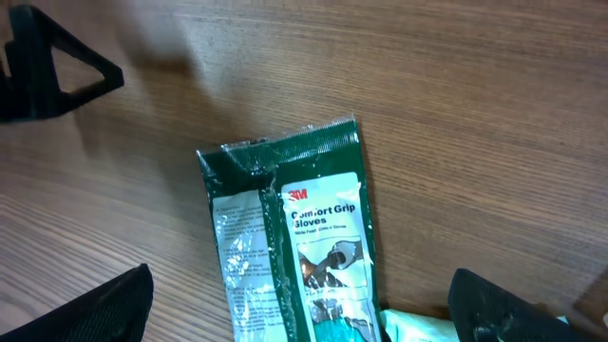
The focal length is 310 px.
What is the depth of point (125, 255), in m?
0.307
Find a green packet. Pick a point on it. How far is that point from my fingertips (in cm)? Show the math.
Where the fingertips would meet: pixel (300, 283), depth ≈ 9.5 cm
Green packet: pixel (286, 183), depth ≈ 25.4 cm
Ahead = object depth − fingertip depth = 25.4 − 9.5 = 15.9 cm
Right of the fingertips ≈ -1.2 cm
Down from the fingertips ≈ -2.4 cm
Straight-line distance = √(ahead² + right² + down²) = √(15.9² + (-1.2)² + (-2.4)²) = 16.1 cm
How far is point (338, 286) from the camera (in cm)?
24.6
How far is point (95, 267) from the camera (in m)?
0.319
